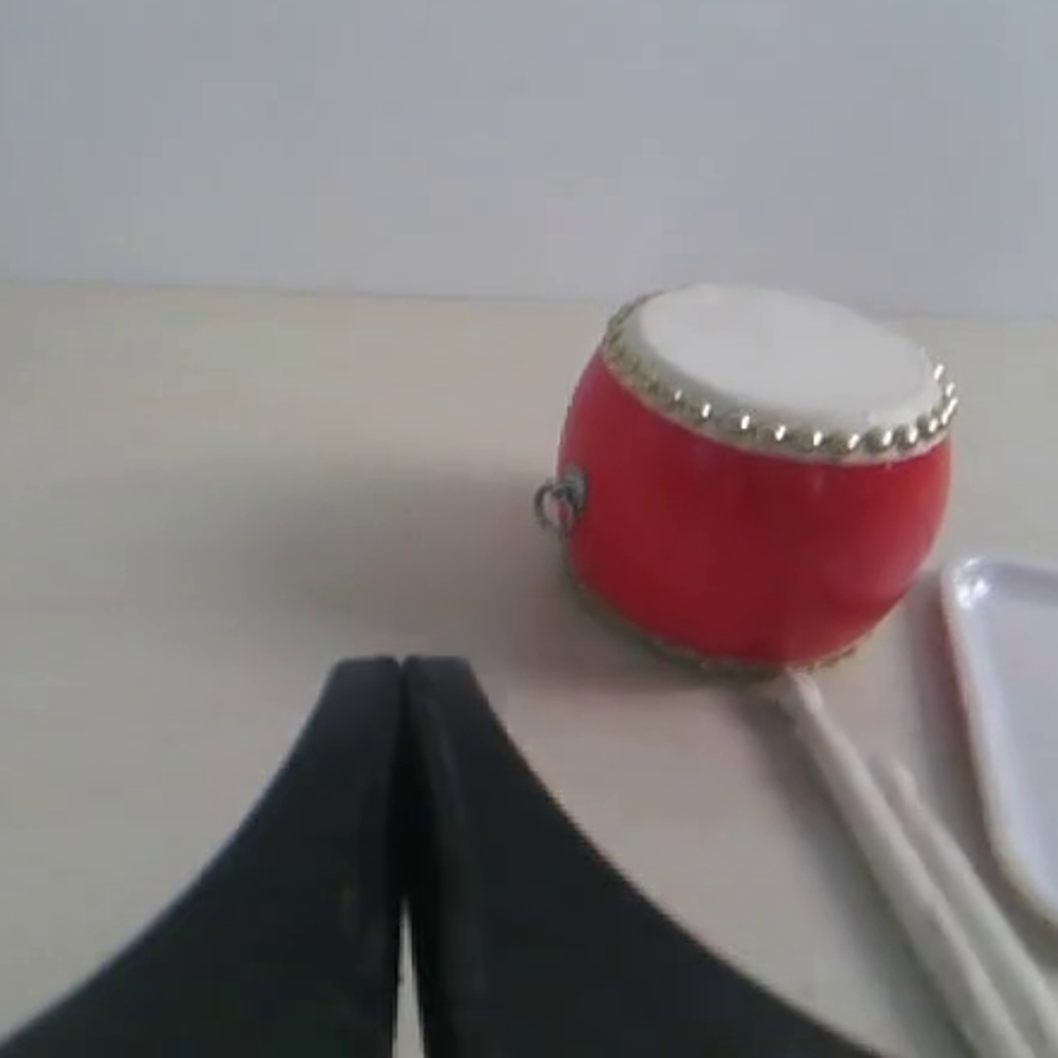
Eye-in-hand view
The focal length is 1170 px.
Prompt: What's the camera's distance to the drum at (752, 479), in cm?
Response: It's roughly 38.3 cm from the lens.

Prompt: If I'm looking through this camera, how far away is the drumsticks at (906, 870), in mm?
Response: About 359 mm.

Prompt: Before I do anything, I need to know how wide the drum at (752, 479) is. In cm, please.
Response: About 13.4 cm across.

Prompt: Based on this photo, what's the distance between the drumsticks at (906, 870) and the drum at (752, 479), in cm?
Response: Roughly 12.5 cm.

